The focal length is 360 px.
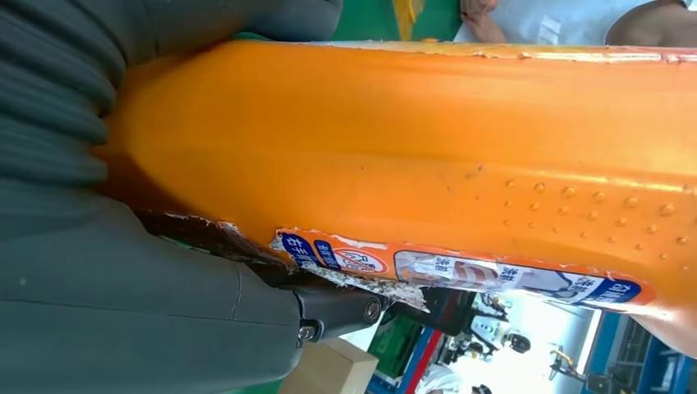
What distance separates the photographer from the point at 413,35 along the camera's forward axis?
67.0cm

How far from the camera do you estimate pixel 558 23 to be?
778 millimetres

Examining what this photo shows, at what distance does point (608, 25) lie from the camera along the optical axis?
730mm

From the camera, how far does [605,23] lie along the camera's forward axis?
0.732 metres

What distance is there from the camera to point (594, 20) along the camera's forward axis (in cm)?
74.0
